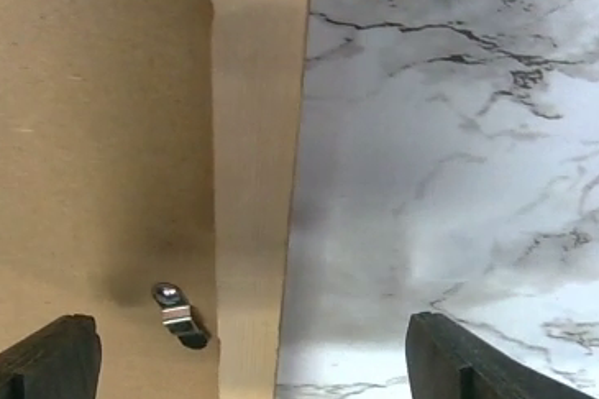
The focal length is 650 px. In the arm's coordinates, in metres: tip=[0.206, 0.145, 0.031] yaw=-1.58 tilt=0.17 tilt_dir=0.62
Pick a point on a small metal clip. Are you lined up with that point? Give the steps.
Small metal clip: pixel (181, 319)
Spot straight below the gripper: (256, 305)
Offset right in the image ≈ -0.022 m
Offset up in the image ≈ -0.015 m
Image right, in the arm's axes = (cos(yaw), sin(yaw)) = (cos(-1.58), sin(-1.58)) = (-0.009, -1.000)
Image up, in the arm's axes = (-sin(yaw), cos(yaw)) = (1.000, -0.009)
Move = offset right * image right + offset up * image up = -0.022 * (-0.009, -1.000) + (-0.015) * (1.000, -0.009) = (-0.015, 0.022) m
Goal = tip + move = (0.206, 0.145) + (-0.015, 0.022) = (0.191, 0.167) m
Length of the move = sqrt((-0.015)^2 + 0.022^2) = 0.027 m
Lined up (within 0.02 m)? 0.027 >= 0.02, so no
